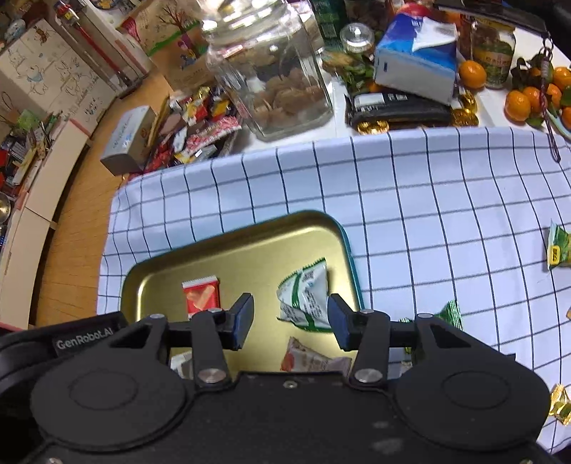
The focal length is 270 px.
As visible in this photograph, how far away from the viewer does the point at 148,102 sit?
1395mm

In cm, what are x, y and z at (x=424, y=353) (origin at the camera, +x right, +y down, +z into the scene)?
(3.7, 3.3, 6.2)

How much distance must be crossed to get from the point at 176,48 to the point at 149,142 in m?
0.202

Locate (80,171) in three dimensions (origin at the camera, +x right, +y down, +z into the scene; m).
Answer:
(-1.501, -0.448, 1.410)

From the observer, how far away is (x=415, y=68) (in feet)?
0.796

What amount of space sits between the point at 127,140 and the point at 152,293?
10.60 inches

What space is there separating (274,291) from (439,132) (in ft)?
0.816

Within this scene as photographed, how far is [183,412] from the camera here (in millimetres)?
43

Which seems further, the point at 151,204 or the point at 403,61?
the point at 151,204

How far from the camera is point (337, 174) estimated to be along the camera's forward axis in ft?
0.922

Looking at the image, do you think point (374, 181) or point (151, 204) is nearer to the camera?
point (374, 181)

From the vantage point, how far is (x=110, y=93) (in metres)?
1.751

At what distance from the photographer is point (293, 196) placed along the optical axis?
0.297 meters

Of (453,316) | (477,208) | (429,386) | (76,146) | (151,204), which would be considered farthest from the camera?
(76,146)

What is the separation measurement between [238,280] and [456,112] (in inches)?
13.61

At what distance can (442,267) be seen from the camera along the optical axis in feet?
0.742

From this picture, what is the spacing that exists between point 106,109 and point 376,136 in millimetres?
2493

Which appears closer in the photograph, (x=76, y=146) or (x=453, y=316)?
(x=453, y=316)

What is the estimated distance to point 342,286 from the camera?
25.2 cm

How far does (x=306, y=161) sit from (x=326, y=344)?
189 mm

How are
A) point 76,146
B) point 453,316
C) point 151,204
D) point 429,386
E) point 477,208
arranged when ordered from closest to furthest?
point 429,386 < point 453,316 < point 477,208 < point 151,204 < point 76,146

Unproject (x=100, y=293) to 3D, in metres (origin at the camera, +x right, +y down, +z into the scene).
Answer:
(-0.334, 0.102, 0.369)

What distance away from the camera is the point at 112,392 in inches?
1.65
